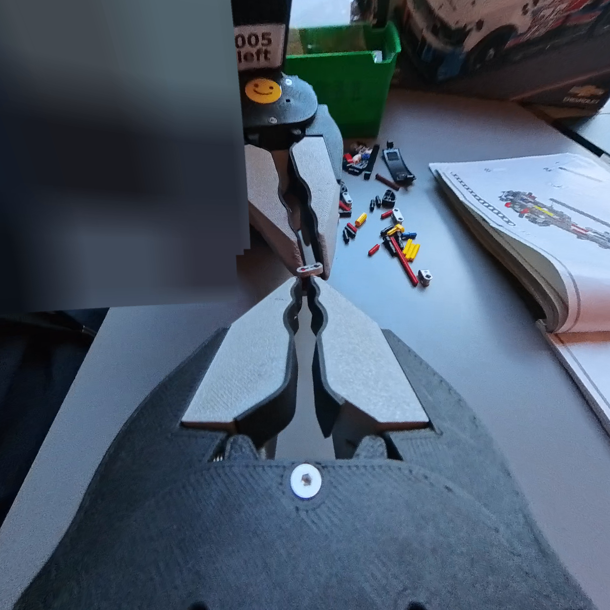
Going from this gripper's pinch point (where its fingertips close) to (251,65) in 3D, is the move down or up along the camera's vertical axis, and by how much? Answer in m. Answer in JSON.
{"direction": "up", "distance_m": 0.154}

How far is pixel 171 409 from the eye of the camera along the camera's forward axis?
0.07 meters

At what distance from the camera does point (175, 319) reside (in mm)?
228

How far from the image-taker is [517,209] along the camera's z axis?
26.0 centimetres

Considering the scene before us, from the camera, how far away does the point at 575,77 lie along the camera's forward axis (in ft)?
1.34

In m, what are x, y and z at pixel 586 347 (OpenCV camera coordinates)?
(0.203, 0.031, 0.185)

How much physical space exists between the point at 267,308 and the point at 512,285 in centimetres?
23.3

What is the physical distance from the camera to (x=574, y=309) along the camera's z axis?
0.578ft

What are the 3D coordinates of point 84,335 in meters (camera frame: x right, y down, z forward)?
(-0.198, 0.028, 0.230)

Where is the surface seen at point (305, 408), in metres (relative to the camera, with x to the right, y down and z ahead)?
(0.000, 0.071, 0.176)

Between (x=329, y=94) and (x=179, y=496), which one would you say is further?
(x=329, y=94)

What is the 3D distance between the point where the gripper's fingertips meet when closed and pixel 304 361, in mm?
72

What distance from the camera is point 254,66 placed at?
180 mm

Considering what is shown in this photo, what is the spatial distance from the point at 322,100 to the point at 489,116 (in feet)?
0.97

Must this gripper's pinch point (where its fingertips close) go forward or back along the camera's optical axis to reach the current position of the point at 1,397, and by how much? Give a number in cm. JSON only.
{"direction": "forward", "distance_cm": 2.7}

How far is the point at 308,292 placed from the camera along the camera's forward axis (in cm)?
13.0

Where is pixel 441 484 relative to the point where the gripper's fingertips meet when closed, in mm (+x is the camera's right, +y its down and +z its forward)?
(27, 49, -103)

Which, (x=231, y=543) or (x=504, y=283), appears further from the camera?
(x=504, y=283)

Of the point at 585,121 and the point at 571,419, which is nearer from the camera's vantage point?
the point at 571,419

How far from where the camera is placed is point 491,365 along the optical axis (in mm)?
186

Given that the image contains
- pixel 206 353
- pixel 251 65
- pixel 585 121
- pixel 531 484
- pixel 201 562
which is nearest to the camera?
pixel 201 562

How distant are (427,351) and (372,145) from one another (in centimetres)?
34.8

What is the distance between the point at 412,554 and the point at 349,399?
32mm

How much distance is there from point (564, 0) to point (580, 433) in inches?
23.30

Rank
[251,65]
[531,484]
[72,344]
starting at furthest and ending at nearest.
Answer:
1. [72,344]
2. [251,65]
3. [531,484]

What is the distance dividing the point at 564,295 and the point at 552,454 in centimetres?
10.5

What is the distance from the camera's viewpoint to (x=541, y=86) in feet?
1.42
